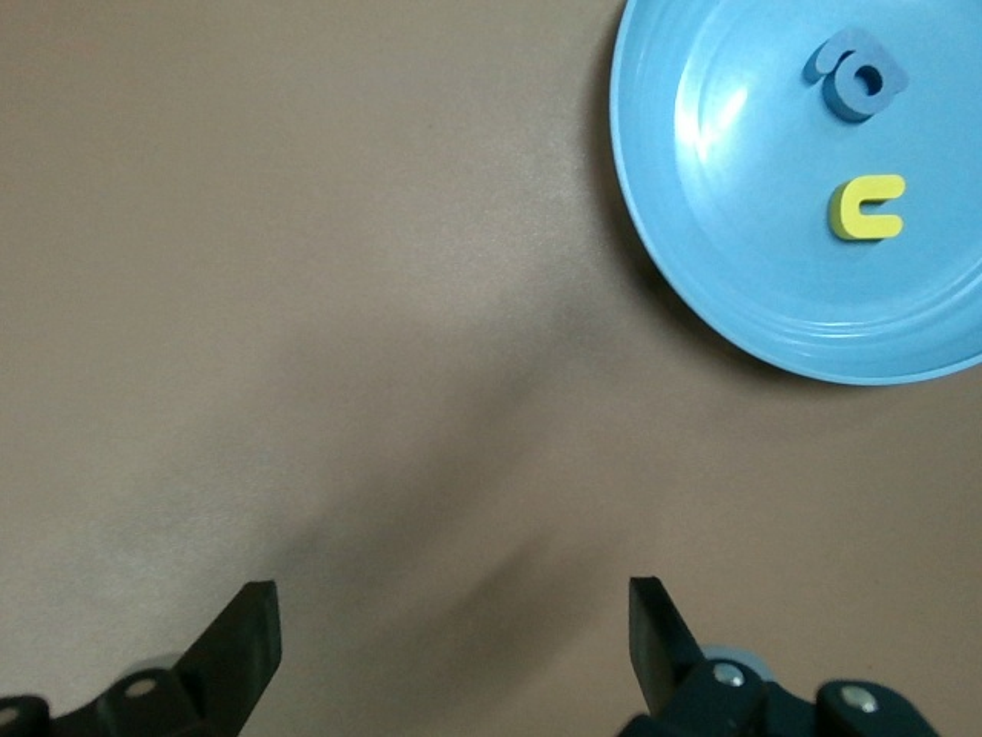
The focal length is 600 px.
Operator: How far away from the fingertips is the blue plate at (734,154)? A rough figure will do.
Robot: It measures 0.19 meters.
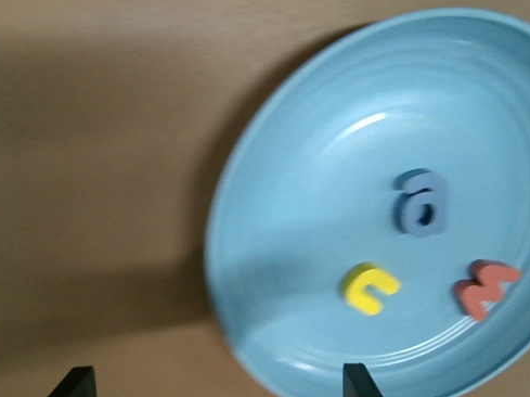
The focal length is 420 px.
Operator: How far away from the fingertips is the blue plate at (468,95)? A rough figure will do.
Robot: It measures 0.16 meters.
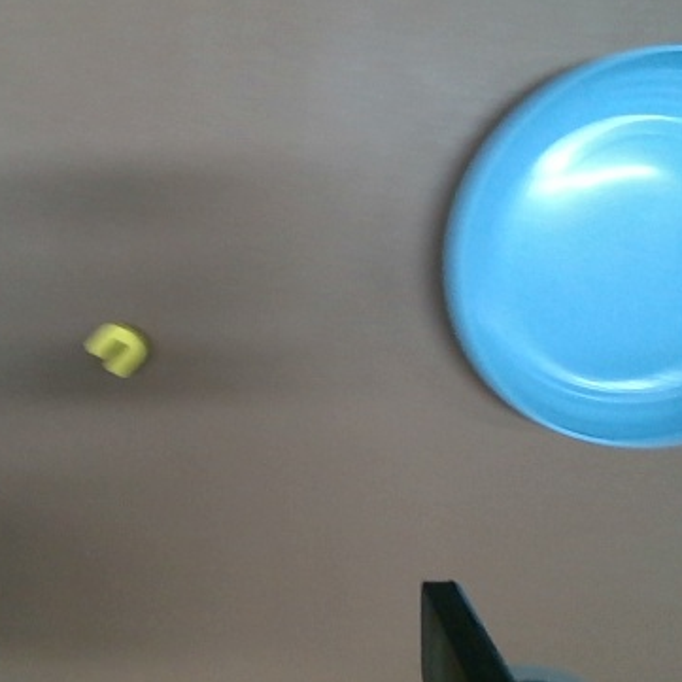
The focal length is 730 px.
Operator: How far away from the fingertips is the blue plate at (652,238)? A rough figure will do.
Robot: It measures 0.32 meters.
